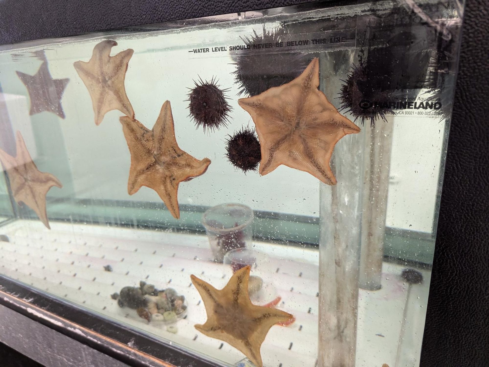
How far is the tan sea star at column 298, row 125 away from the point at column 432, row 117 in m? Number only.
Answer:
0.155
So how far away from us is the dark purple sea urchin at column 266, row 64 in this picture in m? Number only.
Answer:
0.545
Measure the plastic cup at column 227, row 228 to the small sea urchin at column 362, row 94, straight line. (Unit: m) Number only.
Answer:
0.297
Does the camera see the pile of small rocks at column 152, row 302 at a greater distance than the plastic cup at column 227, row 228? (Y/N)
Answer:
Y
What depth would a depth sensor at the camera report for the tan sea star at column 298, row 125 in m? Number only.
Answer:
0.541
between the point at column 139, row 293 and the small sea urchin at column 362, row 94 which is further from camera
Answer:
point at column 139, row 293
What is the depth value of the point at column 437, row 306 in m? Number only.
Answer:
0.515
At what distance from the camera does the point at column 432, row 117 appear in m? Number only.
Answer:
0.477
